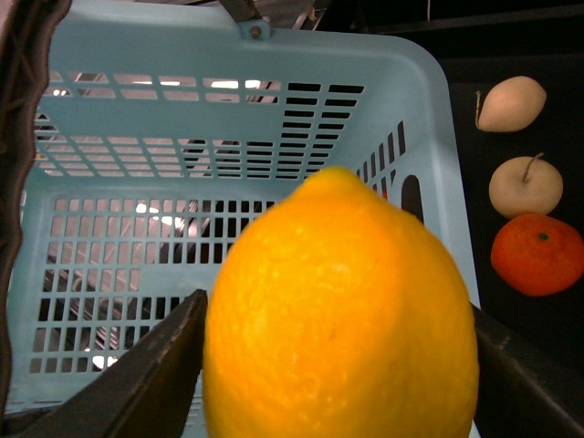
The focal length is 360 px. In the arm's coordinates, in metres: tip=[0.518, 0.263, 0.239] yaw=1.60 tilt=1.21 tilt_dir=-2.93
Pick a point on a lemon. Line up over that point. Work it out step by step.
Lemon: at (342, 311)
Where the gripper would land: (320, 304)
Error right in the image: about 0.016 m
Error up in the image: about -0.016 m
Image right, in the arm's axes = (cos(yaw), sin(yaw)) = (cos(1.60), sin(1.60)) = (-0.029, 1.000)
Image up, in the arm's axes = (-sin(yaw), cos(yaw)) = (-1.000, -0.029)
Move = error right * image right + error up * image up = 0.016 * (-0.029, 1.000) + (-0.016) * (-1.000, -0.029) = (0.016, 0.016) m
Target = tip + move = (0.518, 0.263) + (0.016, 0.016) = (0.534, 0.279) m
Distance to move = sqrt(0.016^2 + 0.016^2) = 0.023 m
Lined up already (within 0.02 m)? 0.023 >= 0.02, so no
